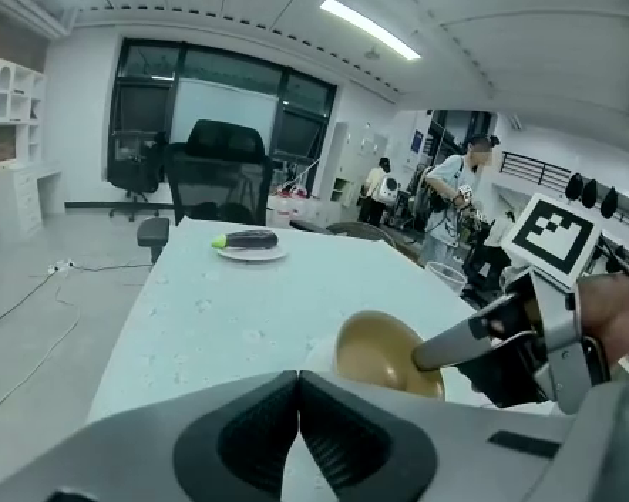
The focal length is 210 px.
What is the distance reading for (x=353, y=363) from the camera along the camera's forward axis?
181mm

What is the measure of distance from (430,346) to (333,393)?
0.422ft

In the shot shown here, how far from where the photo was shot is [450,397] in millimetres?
223

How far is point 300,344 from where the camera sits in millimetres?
256

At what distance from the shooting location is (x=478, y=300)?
2.419 m

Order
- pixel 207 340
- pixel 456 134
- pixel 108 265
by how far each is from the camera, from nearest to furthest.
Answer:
pixel 207 340 < pixel 108 265 < pixel 456 134

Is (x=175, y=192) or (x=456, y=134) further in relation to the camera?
(x=456, y=134)

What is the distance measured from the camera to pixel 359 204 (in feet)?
12.142

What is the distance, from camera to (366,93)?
3413 mm

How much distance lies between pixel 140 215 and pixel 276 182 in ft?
7.376

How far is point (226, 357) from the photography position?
0.206m

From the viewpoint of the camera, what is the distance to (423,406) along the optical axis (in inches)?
2.49

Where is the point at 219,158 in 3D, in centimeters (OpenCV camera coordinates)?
(-40.9, -41.5, 86.3)

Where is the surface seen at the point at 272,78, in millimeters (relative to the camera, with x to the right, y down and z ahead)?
(-628, -2835, 2999)

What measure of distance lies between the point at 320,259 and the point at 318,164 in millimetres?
3686

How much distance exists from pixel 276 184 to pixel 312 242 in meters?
3.365

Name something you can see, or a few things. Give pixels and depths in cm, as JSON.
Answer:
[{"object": "bowl", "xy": [382, 350], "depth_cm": 19.9}]

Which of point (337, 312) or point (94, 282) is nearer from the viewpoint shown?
point (337, 312)
